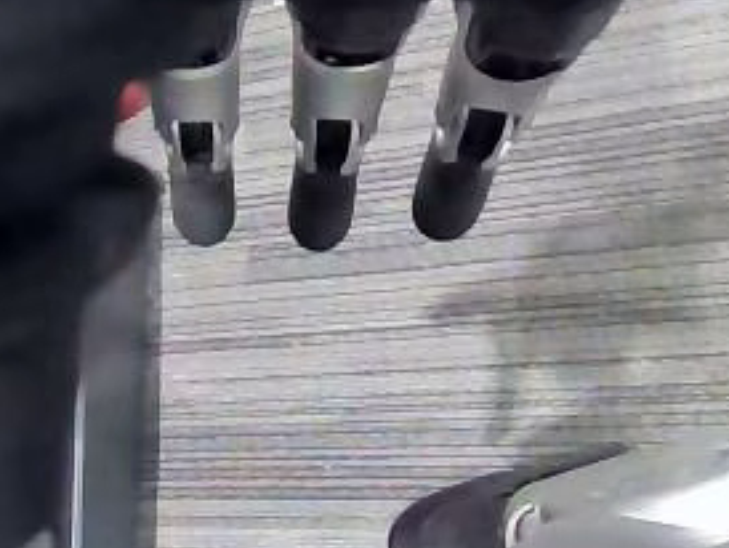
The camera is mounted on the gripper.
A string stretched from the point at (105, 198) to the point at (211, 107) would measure 8.0 centimeters.
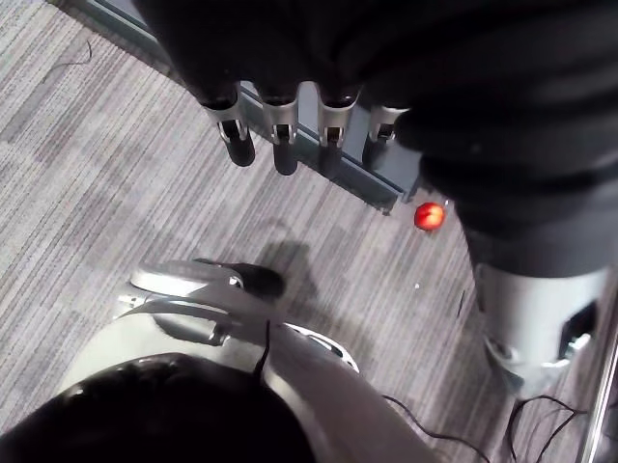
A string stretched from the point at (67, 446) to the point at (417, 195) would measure 63.7 centimeters.
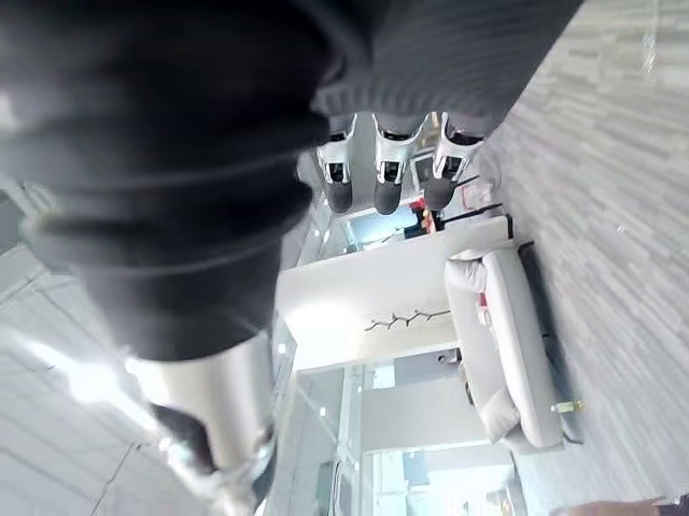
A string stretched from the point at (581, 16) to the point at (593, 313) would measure 109.1 centimeters.
